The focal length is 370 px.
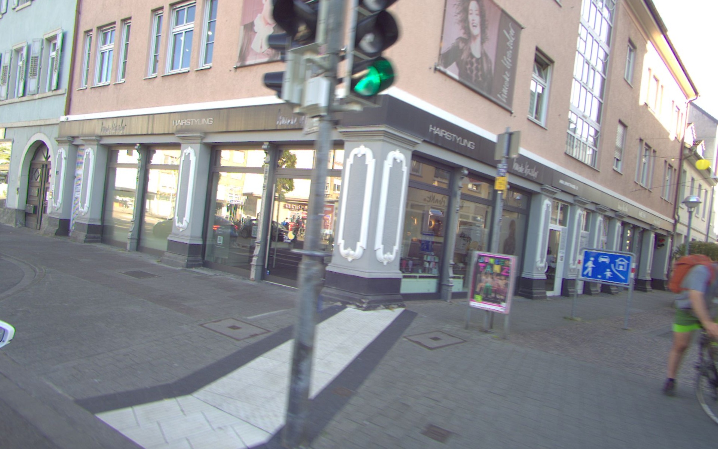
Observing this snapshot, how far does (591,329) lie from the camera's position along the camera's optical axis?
722cm

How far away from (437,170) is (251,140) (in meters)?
4.38

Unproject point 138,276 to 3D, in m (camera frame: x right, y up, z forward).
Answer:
(-4.48, -0.82, 7.46)

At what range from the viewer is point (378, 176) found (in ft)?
21.8

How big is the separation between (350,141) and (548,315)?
5667mm

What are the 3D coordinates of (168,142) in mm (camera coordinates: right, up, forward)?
(-5127, 2360, 9832)

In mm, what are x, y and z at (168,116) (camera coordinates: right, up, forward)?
(-5084, 2998, 9754)

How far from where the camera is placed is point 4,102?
15362 mm

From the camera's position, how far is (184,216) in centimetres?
924

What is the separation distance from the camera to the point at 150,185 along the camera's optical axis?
42.8 ft

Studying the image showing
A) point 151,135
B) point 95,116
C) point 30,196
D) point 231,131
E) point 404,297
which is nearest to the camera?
point 404,297

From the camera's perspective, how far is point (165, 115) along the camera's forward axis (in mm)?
9735

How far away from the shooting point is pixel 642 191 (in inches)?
673

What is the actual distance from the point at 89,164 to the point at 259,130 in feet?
23.3

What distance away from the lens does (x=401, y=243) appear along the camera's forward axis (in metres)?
7.16

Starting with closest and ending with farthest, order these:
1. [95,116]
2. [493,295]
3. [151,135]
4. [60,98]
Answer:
[493,295]
[151,135]
[95,116]
[60,98]

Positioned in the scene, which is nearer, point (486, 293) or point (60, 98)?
point (486, 293)

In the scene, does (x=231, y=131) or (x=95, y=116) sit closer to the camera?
(x=231, y=131)

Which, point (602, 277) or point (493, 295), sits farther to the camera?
point (602, 277)

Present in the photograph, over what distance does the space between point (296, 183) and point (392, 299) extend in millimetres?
6641

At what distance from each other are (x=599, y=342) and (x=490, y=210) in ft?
14.4

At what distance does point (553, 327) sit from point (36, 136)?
18.0 m

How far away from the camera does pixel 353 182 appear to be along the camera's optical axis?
6.80 meters
